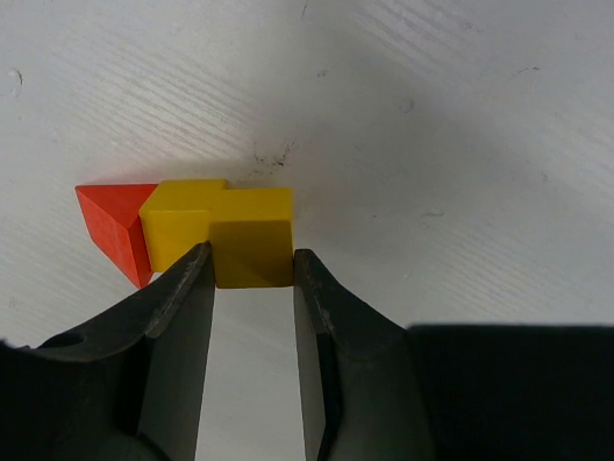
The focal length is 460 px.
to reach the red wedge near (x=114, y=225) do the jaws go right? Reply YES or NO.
NO.
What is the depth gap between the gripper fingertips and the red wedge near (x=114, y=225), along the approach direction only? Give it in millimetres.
10 millimetres.
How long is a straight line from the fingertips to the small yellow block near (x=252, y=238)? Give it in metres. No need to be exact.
0.01 metres.
